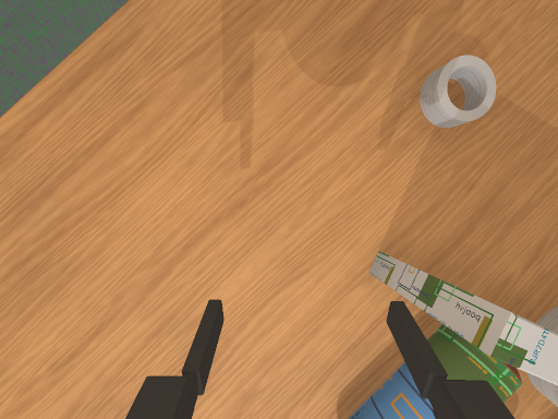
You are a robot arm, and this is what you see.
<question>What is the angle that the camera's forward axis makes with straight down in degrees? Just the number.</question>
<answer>7</answer>
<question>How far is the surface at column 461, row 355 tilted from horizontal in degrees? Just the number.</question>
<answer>62</answer>
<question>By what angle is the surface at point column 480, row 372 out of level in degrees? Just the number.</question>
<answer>34</answer>
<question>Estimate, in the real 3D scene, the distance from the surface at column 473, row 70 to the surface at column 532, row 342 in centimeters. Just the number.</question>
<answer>18.3</answer>
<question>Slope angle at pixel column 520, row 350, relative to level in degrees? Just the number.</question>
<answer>0</answer>
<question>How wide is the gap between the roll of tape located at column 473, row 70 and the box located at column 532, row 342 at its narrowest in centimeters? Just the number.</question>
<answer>11.2</answer>
